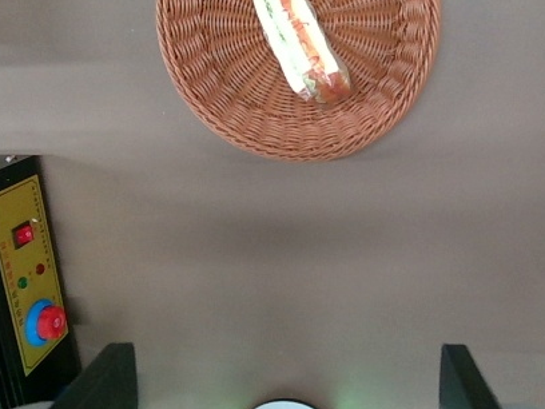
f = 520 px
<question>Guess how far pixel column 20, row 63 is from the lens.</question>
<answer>65.5 cm</answer>
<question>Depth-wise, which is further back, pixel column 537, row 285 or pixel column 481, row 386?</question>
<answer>pixel column 537, row 285</answer>
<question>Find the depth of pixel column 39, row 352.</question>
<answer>69.0 cm</answer>
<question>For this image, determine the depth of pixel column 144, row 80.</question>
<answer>63.4 cm</answer>
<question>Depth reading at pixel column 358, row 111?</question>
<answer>58.2 cm</answer>
